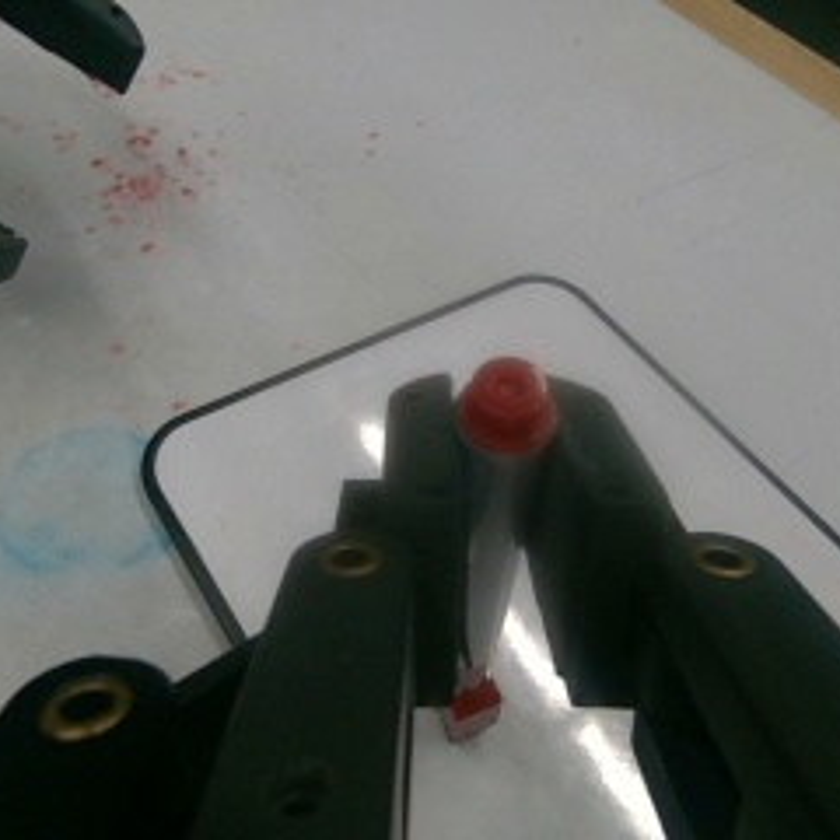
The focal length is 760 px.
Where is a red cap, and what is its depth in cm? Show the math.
Pixel: (505, 407)
Edges: (507, 358), (507, 453)
Size in pixels = 453 − 358 = 95 px
Real size ≈ 1.2 cm
Depth = focal length × real size ÷ size in pixels = 760 × 1.2 ÷ 95 = 9.6 cm
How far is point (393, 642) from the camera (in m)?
0.062
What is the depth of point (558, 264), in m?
0.284
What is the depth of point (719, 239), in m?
0.309
